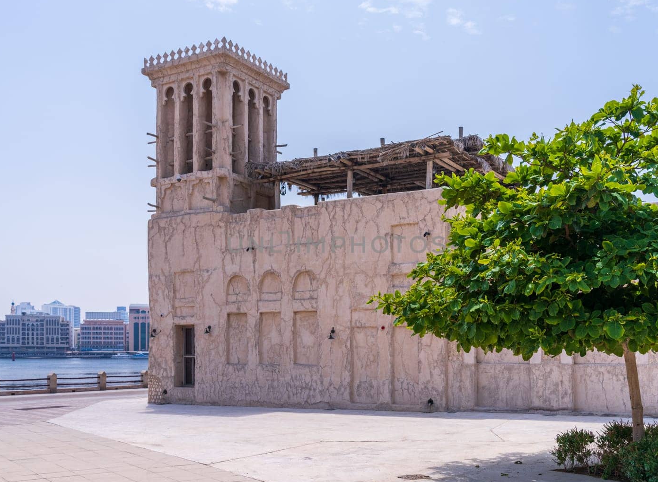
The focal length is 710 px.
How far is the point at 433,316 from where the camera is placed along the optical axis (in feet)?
33.1

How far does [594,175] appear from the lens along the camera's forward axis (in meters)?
8.91

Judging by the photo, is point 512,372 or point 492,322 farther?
point 512,372

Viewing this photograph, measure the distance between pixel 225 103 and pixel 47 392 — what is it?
17.2 m

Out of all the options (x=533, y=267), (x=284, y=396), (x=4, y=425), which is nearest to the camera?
(x=533, y=267)

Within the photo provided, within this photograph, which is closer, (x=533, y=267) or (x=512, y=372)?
(x=533, y=267)

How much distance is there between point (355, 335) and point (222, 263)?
5878mm

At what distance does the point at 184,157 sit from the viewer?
26973 millimetres

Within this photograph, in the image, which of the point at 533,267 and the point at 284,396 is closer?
the point at 533,267

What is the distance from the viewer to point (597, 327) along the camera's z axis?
8.90m

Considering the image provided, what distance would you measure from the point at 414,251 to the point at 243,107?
9.68m

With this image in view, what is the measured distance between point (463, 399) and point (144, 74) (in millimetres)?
17206

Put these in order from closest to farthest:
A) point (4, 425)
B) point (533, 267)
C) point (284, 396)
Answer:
point (533, 267)
point (4, 425)
point (284, 396)

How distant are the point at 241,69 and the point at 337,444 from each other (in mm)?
16631

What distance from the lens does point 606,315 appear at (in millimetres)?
8946

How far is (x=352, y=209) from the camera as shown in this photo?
2215 cm

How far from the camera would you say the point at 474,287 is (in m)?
9.66

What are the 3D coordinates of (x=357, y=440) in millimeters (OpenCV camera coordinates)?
(602, 4163, 14856)

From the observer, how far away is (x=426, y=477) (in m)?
10.8

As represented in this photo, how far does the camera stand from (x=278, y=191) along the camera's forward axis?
84.8ft

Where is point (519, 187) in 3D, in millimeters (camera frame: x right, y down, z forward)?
(2929, -829, 10931)

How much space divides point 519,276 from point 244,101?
19.2 metres

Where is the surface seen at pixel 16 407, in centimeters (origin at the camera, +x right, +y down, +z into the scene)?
(-1133, 602, 2593)
